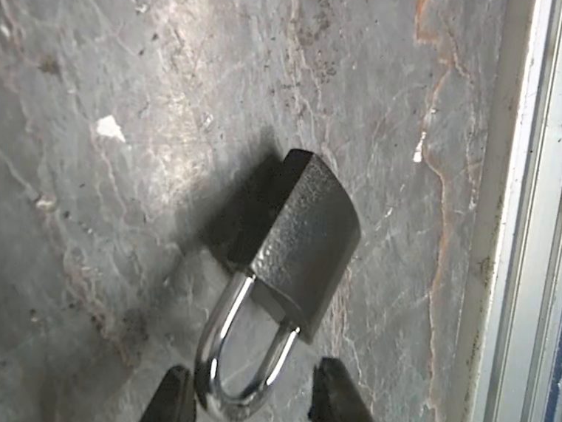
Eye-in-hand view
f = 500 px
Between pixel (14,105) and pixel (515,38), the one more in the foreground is pixel (14,105).
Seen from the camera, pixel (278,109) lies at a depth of 11 centimeters.
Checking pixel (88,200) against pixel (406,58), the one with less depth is pixel (88,200).
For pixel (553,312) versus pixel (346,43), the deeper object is pixel (553,312).
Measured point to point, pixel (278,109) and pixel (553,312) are 18 centimeters apart.
